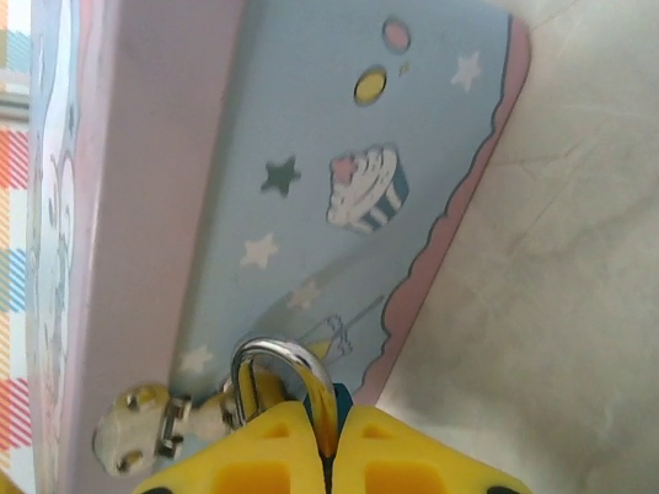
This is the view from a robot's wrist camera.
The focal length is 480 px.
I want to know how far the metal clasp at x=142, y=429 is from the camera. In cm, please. 9.0 centimeters.
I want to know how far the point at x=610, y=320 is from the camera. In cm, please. 8.1 centimeters.
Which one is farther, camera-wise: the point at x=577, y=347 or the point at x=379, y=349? The point at x=379, y=349.
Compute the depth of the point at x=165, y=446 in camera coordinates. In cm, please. 9.5 centimeters.
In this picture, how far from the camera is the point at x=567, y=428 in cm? 8.7 centimeters.
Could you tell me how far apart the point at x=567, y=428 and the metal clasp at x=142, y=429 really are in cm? 7.9 centimeters.
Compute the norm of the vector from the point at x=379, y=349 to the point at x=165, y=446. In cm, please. 5.2 centimeters.
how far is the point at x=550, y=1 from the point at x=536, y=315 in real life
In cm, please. 5.9 centimeters.
